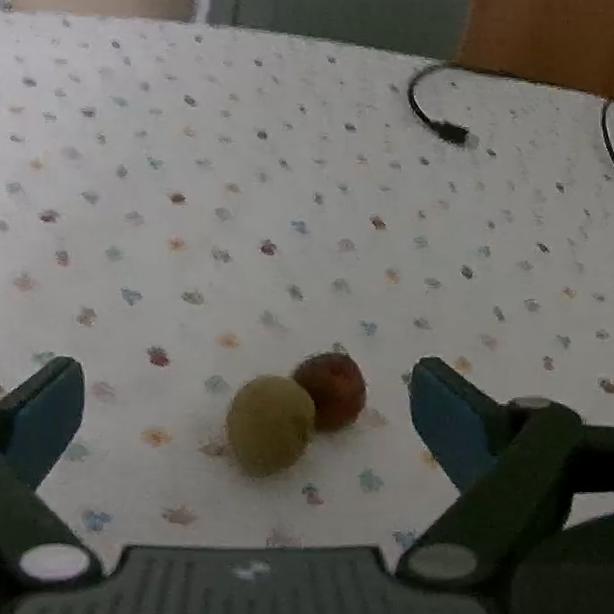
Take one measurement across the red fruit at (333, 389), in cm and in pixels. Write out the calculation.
Actual size ≈ 2.4 cm
Edge pixels: (316, 355), (350, 423)
Size in pixels = √((350 - 316)² + (423 - 355)²) = 76 px
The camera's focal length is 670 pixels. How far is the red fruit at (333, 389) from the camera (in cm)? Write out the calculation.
Depth = focal length × actual size / size in pixels = 670 × 2.4 / 76 = 21.2 cm
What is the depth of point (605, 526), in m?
0.060
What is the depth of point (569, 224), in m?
0.330
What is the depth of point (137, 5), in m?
1.506
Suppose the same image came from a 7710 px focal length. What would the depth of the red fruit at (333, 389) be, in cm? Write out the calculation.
Depth = focal length × actual size / size in pixels = 7710 × 2.4 / 76 = 243.5 cm
